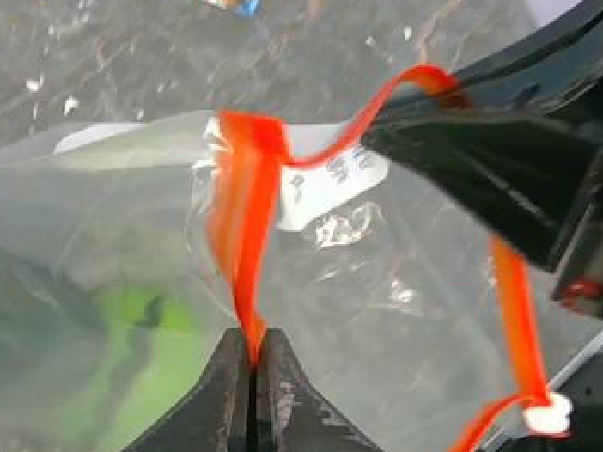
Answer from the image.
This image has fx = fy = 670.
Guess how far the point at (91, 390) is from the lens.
About 373 mm.
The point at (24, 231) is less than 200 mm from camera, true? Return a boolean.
False
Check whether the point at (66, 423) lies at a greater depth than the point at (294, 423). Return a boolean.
True
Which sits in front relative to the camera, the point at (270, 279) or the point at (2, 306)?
The point at (2, 306).
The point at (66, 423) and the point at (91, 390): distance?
About 23 mm.
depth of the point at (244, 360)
About 120 mm.
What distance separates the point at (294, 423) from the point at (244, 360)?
About 32 mm.
